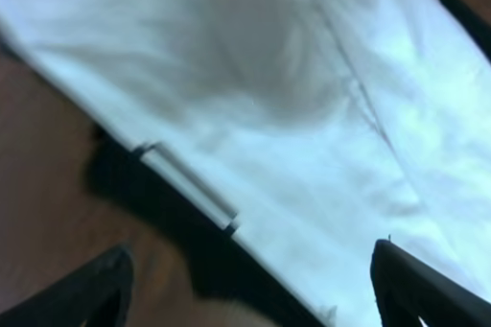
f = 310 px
Side of the white T-shirt at column 329, row 97 the gripper is on (as seen in the image): left
The vertical direction in the picture that takes the white T-shirt at column 329, row 97 to the black garment at column 165, row 222 is down.
The white T-shirt at column 329, row 97, as compared with the black garment at column 165, row 222, is found further to the right in the image.
